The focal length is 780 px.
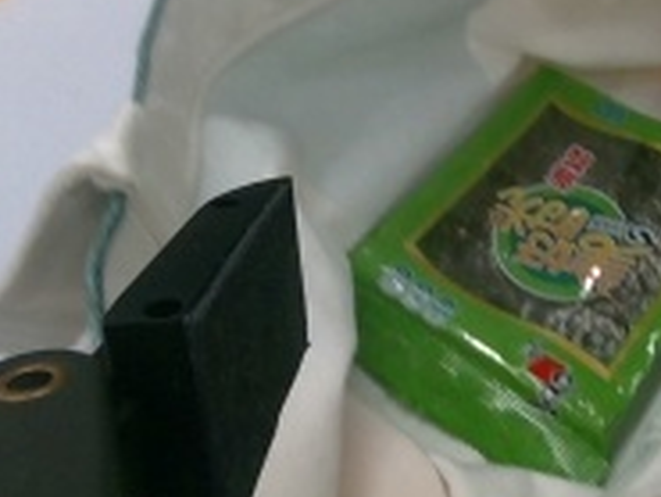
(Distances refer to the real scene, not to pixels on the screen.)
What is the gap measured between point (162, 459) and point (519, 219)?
8.50 inches

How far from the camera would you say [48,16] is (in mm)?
402

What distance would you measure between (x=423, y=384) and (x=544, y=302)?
1.95 inches

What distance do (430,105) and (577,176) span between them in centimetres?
6.2

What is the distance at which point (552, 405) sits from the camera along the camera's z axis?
0.232 m

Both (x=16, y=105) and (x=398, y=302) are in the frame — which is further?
(x=16, y=105)

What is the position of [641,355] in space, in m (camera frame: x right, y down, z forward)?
(0.100, 0.035, 0.237)

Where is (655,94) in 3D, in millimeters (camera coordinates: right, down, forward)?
(140, -67, 316)

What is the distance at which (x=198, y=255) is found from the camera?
0.090 m

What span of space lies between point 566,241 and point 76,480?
0.756ft

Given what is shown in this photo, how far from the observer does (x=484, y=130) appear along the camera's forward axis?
29.7 cm

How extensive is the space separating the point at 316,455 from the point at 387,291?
0.302 feet

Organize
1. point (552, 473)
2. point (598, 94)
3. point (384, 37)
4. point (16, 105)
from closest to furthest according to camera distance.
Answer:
point (552, 473), point (384, 37), point (598, 94), point (16, 105)

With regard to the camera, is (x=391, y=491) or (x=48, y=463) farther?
(x=391, y=491)

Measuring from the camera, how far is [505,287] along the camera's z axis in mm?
261

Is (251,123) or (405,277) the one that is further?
(405,277)

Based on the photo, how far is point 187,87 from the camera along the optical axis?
205 millimetres

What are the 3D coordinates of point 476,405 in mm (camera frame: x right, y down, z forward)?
(48, 51, 245)

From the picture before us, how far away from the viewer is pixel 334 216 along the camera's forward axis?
260mm

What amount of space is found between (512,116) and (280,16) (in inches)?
4.51

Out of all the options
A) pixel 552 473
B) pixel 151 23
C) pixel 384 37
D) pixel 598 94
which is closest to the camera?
pixel 151 23

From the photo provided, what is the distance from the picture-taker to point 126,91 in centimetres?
36.7

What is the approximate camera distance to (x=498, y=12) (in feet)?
0.959
